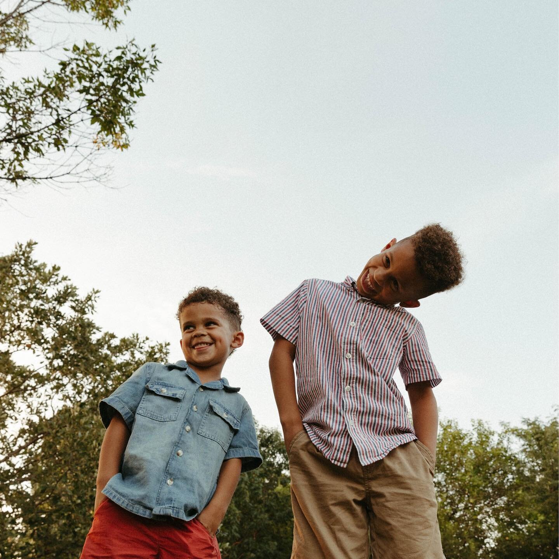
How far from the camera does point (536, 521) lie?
20281mm

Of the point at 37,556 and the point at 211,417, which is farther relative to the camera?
the point at 37,556

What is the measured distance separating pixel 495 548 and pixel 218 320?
22.5m

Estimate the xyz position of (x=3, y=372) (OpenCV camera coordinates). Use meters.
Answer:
(-4.67, 1.57, 9.11)

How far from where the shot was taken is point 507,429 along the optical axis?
966 inches

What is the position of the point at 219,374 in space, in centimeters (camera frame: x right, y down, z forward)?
(-29, 46, 262)

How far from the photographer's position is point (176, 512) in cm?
202

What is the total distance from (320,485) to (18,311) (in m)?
8.78

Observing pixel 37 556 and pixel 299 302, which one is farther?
pixel 37 556

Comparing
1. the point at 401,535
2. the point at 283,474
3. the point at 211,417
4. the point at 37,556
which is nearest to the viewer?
the point at 401,535

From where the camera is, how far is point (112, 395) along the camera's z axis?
7.49 ft

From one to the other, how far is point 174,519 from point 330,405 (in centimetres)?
74

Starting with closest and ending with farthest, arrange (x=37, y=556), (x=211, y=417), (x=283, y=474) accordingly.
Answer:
(x=211, y=417), (x=37, y=556), (x=283, y=474)

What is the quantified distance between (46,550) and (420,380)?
7.91 metres

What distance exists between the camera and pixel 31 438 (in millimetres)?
8789

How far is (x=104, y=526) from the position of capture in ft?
6.56

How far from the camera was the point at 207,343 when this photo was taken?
2.59 m

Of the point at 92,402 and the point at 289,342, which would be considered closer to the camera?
the point at 289,342

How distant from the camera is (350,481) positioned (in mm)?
2123

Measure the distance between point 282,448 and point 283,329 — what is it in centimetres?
1934

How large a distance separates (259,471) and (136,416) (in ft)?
59.9

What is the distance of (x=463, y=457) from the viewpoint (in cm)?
2309

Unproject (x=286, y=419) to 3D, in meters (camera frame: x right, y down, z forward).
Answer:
(0.03, 0.59, 2.29)
